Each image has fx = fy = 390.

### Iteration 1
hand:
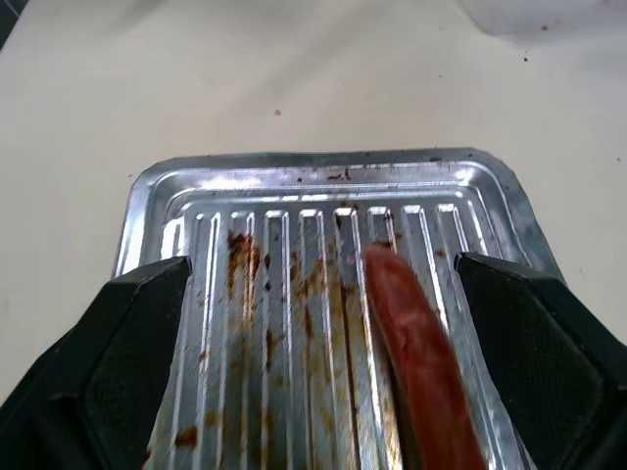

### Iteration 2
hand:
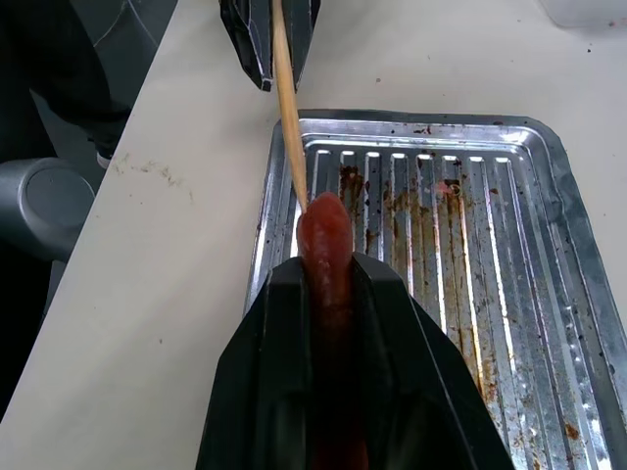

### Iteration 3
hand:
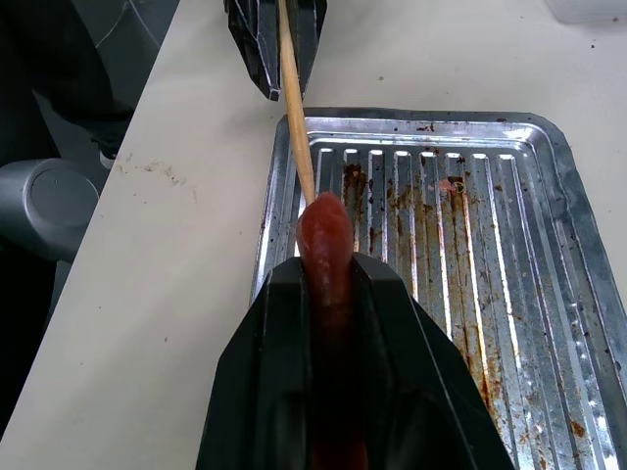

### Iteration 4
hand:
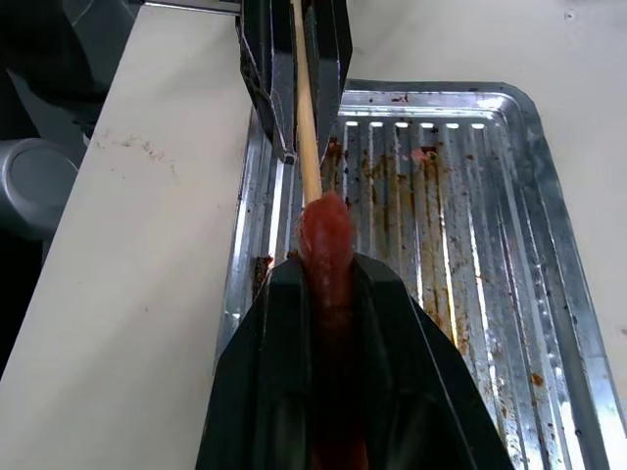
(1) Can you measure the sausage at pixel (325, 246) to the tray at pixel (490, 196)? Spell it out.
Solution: One hundred thirty millimetres.
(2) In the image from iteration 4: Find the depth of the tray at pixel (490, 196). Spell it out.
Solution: One hundred eighty-two millimetres.
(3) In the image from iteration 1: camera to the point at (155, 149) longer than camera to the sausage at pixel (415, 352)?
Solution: Yes.
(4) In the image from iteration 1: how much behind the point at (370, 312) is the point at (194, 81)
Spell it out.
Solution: Sixty-two millimetres.
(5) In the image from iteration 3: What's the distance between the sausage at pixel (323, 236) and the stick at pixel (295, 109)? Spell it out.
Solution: Fifty-nine millimetres.
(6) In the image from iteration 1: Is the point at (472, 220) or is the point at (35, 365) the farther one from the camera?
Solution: The point at (472, 220).
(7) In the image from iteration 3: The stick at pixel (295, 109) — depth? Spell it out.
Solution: One hundred twenty-seven millimetres.
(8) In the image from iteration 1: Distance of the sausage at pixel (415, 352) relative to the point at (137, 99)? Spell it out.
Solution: One hundred sixty-five millimetres.
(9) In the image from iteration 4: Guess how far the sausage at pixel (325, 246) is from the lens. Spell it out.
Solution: Eighty-three millimetres.
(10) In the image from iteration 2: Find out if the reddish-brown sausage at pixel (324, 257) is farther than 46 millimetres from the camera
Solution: Yes.
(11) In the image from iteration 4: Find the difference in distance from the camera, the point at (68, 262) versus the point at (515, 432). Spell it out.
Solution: Thirty-five millimetres.
